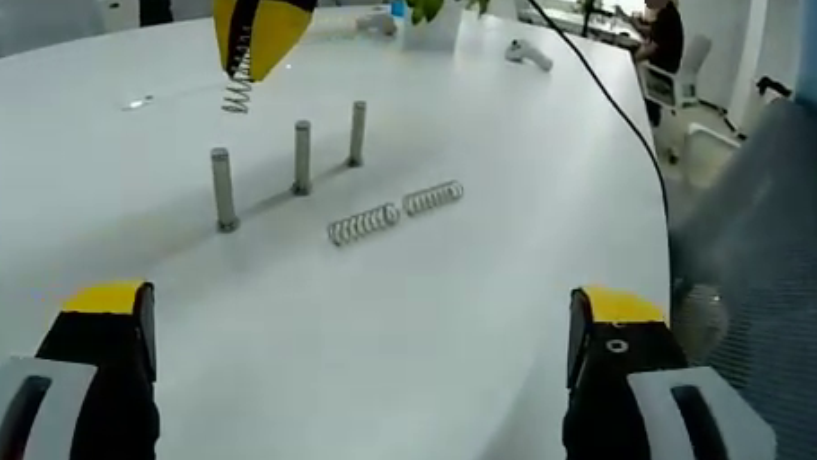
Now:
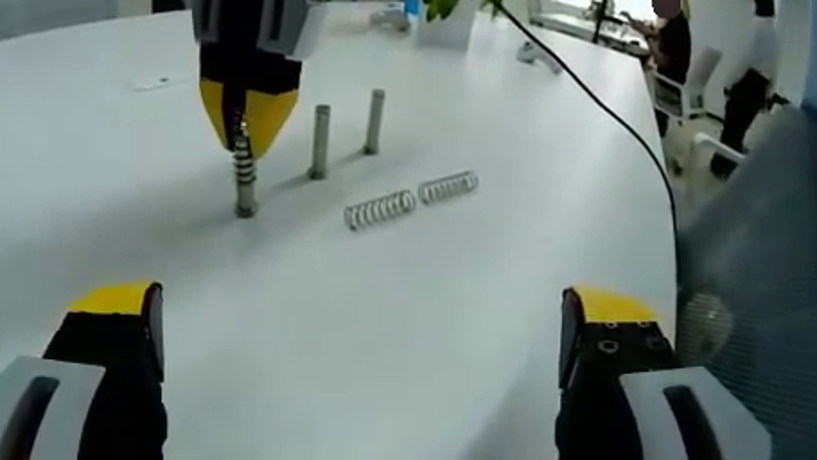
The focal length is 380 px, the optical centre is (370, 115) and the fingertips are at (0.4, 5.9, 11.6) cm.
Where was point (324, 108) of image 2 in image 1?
[304, 124]
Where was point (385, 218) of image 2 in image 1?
[369, 231]
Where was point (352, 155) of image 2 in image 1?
[337, 167]
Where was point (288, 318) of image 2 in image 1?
[274, 333]
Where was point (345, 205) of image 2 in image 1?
[328, 221]
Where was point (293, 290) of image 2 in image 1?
[278, 305]
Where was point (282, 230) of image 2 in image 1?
[267, 245]
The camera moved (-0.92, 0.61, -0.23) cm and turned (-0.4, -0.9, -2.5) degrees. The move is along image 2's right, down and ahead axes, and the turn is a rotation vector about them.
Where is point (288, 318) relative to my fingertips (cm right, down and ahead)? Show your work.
In image 1: (274, 333)
Lens distortion: too large to triangulate
Estimated depth ≈ 17.0 cm
Right of the camera ≈ -4.2 cm
Down from the camera ≈ 10.3 cm
From the fingertips = (right, down, depth) - fingertips = (-4.2, 10.3, 17.0) - (0.4, 5.9, 11.6) = (-4.6, 4.4, 5.4) cm
Between the fingers? no
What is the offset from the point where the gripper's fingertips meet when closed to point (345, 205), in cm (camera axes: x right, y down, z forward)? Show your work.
In image 1: (328, 221)
Lens distortion: too large to triangulate
Estimated depth ≈ 26.7 cm
Right of the camera ≈ -1.8 cm
Down from the camera ≈ 6.5 cm
From the fingertips = (right, down, depth) - fingertips = (-1.8, 6.5, 26.7) - (0.4, 5.9, 11.6) = (-2.2, 0.6, 15.1) cm
Between the fingers? no
